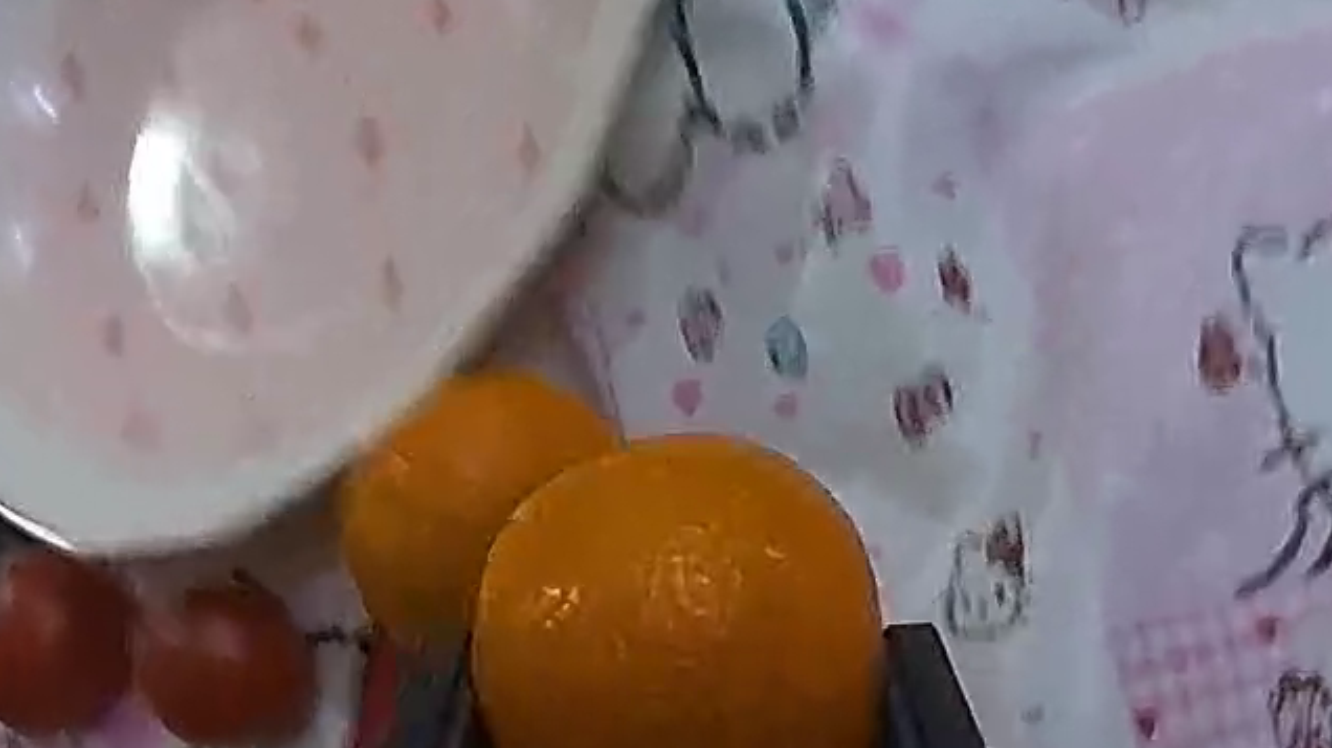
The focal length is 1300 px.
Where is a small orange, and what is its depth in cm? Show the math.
Location: (679, 612)
Edges: (474, 664), (880, 664)
Size in the image = 880 - 474 = 406 px
Physical size ≈ 3.5 cm
Depth = focal length × physical size / size in the image = 1300 × 3.5 / 406 = 11.2 cm
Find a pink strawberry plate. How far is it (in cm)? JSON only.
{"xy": [260, 141], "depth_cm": 27.2}
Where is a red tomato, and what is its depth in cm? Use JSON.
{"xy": [225, 661], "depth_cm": 21.0}
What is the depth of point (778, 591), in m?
0.10
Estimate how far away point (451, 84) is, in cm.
25.1
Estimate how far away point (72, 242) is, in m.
0.28
